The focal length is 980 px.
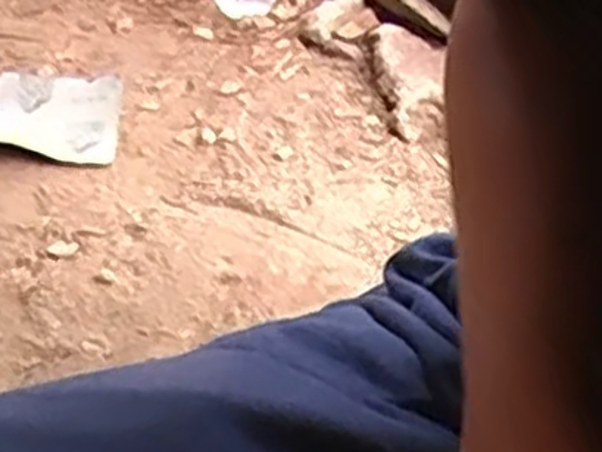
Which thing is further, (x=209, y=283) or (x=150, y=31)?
(x=150, y=31)

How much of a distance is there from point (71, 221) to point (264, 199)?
0.155 m

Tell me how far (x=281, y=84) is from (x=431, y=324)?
0.555 m

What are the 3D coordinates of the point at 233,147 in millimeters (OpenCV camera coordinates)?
(-59, -69, 859)

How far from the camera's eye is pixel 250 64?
3.107ft

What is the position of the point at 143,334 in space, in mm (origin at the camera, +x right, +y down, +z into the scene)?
(-114, 78, 721)

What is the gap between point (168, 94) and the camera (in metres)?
0.917

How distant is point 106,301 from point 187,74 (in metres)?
0.285

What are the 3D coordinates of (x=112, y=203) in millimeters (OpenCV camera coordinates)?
(-154, -19, 810)

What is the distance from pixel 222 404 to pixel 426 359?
0.282 ft

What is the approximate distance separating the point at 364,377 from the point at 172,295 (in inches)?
15.85

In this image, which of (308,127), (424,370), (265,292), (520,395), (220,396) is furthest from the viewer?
(308,127)

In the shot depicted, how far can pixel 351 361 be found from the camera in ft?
1.218

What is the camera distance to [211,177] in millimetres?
830

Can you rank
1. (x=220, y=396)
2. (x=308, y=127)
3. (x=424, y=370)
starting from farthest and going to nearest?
1. (x=308, y=127)
2. (x=424, y=370)
3. (x=220, y=396)

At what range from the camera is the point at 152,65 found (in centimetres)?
94.3

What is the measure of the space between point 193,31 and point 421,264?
60.0 cm

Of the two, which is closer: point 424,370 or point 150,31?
point 424,370

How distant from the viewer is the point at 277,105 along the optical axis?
2.954 feet

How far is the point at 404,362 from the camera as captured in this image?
37.1 cm

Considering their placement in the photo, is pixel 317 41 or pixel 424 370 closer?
pixel 424 370

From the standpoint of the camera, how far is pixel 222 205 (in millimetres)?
803

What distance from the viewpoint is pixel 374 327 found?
0.398 metres
